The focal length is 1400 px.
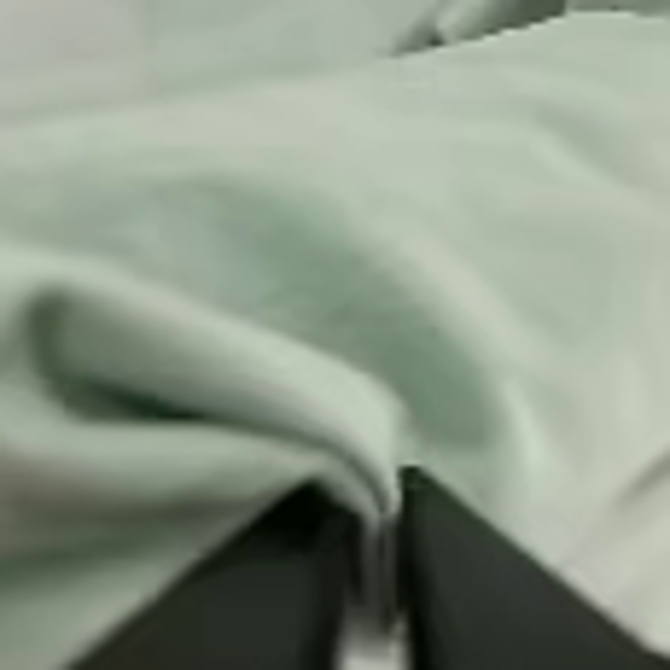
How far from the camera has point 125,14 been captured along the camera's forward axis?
25.5 centimetres

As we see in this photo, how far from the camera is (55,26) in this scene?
248 mm

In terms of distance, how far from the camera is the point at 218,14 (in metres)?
0.27

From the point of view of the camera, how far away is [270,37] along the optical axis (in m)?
0.27

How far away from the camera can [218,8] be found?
266 mm

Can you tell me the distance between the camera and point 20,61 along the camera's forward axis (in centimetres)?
24.6

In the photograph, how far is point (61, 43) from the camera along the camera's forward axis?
9.82 inches
